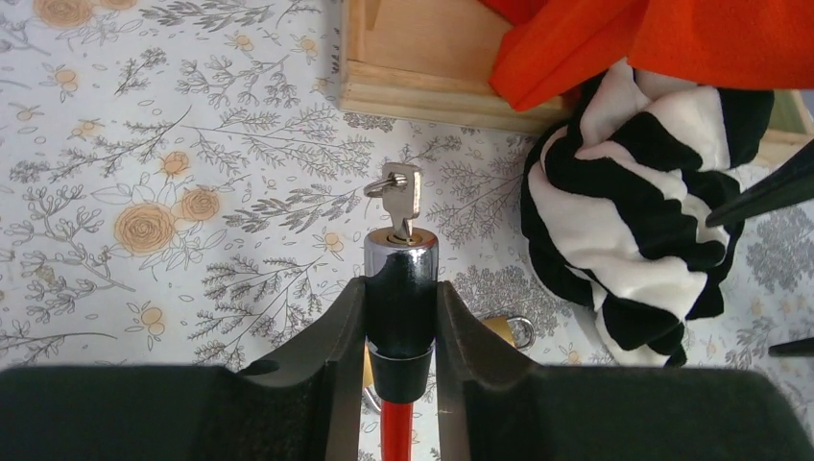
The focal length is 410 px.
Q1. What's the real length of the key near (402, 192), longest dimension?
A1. 2.4 centimetres.

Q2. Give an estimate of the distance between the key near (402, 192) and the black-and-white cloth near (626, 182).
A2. 25.8 centimetres.

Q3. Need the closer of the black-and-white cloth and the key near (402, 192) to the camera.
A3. The key.

